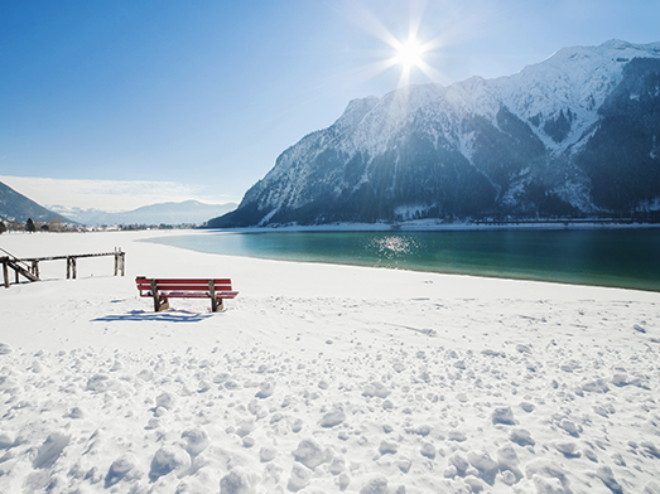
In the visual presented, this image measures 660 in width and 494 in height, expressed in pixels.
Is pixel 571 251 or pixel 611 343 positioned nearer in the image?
pixel 611 343

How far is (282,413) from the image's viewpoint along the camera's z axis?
4.24 metres

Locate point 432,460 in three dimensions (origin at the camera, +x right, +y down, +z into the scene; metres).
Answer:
(1.15, 2.46, 3.49)

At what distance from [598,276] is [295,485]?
94.6 ft

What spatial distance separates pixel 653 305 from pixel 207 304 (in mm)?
16401

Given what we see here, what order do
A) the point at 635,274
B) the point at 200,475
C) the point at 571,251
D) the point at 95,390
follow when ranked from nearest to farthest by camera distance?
the point at 200,475, the point at 95,390, the point at 635,274, the point at 571,251

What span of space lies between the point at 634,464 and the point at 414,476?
263cm

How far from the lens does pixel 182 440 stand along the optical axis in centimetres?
353

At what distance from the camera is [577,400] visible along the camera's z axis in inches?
196

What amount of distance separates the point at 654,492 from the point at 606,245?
203 feet

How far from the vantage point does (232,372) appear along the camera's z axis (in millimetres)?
5533

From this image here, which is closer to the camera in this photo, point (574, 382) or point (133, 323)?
point (574, 382)

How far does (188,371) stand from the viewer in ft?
18.0

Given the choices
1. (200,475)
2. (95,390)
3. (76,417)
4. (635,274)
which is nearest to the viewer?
(200,475)

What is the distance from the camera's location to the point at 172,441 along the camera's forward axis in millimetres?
3532

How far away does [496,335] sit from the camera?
26.3 ft

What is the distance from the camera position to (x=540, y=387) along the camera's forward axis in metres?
5.32

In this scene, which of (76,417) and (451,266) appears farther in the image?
(451,266)

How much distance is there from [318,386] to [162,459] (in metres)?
2.53

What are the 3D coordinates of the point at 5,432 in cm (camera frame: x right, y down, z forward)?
(-405, 233, 348)

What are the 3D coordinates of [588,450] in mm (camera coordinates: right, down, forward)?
(3077, 2448, 3768)

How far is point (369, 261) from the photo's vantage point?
34039 mm

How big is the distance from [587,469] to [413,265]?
1062 inches
